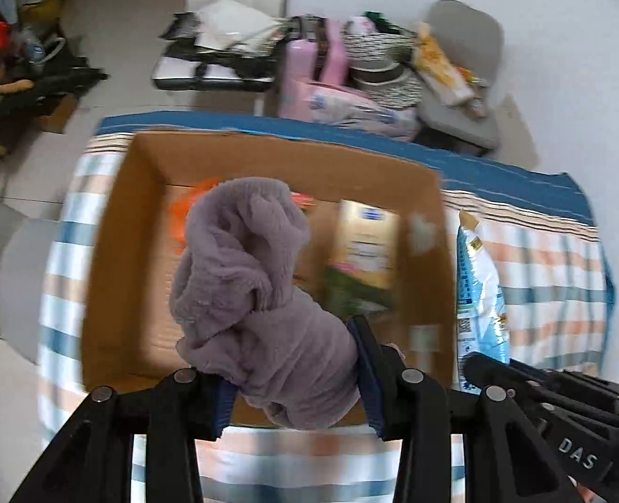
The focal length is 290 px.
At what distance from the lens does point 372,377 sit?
0.265 ft

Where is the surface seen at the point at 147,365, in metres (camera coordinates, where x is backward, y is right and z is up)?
(-0.264, -0.176, -0.127)

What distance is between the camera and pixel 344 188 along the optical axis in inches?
13.31

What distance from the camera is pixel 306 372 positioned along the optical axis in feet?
0.270

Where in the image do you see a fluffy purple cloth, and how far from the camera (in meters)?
(242,273), 0.074 meters

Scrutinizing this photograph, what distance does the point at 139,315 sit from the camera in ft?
0.917

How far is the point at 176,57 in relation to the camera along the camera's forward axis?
75.0 cm

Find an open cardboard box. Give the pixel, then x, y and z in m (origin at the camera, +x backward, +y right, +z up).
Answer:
(106,263), at (-0.215, -0.183, -0.012)

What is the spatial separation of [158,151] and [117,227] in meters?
0.094

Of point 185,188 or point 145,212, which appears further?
point 185,188

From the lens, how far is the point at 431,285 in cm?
29.2

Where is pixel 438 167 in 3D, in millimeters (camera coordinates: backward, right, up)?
(-429, 213, 137)

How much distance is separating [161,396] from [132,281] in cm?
25.7

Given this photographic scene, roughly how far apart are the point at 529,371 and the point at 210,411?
0.185 meters

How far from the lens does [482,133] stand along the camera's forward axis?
36.18 inches

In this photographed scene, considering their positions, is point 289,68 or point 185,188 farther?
point 289,68

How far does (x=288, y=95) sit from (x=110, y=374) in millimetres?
1040

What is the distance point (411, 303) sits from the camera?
0.323 metres

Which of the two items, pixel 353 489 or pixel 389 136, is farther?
pixel 389 136
